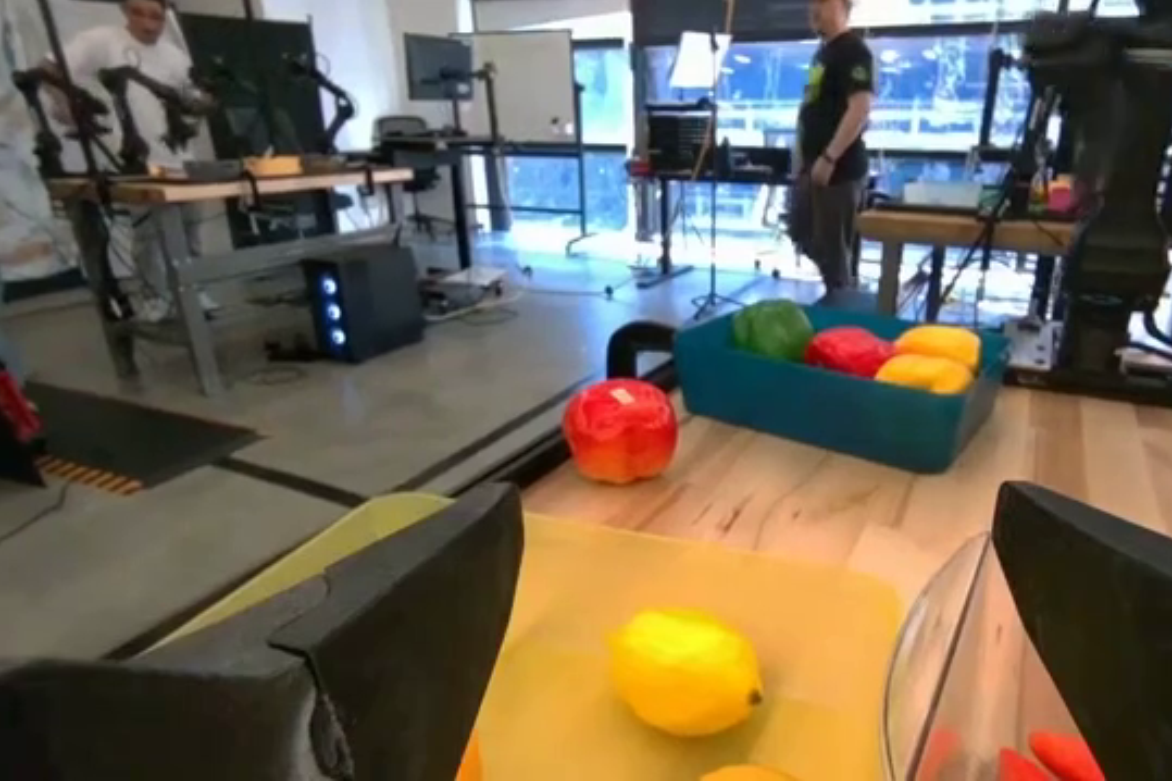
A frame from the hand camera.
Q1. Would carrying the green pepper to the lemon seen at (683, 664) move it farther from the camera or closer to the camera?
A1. closer

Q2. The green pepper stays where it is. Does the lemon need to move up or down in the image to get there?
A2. up

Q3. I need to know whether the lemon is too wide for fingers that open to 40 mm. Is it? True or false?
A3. true

